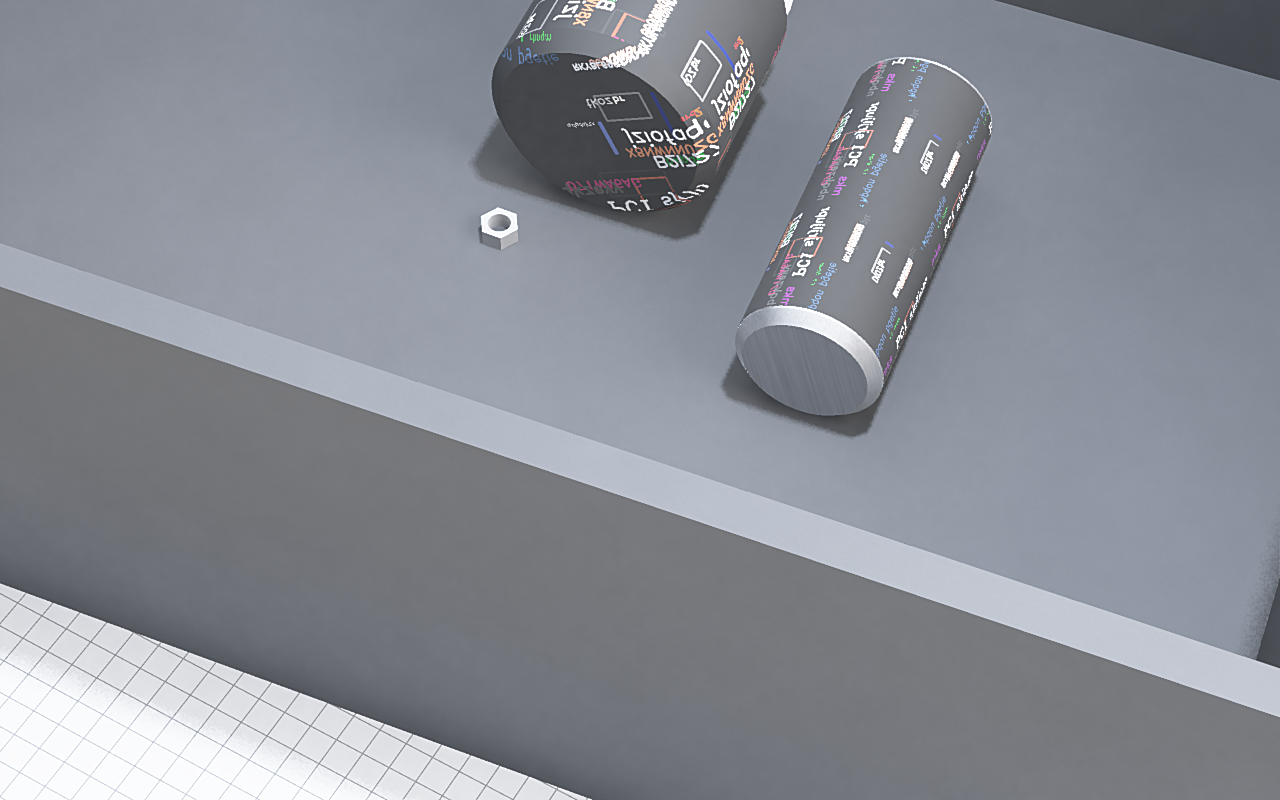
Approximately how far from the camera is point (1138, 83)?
973 millimetres

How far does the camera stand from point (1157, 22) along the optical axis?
976 millimetres

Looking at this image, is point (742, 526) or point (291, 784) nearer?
point (742, 526)

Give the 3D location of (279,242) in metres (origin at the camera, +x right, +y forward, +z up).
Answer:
(-0.131, 0.918, 0.057)

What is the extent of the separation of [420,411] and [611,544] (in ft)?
0.20

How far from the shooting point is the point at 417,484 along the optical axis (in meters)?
0.68

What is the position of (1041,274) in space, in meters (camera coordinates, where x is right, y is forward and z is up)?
(0.145, 0.914, 0.045)

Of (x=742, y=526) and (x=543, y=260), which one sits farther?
(x=543, y=260)

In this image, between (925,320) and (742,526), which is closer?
(742,526)

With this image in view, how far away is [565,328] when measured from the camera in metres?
0.90

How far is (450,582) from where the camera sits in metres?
0.72

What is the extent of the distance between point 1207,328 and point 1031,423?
0.261 feet

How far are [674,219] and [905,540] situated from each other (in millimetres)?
160

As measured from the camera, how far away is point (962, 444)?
34.15 inches

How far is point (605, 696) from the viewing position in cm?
73.3

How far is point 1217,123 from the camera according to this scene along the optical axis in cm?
96.0

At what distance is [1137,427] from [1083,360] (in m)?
0.03
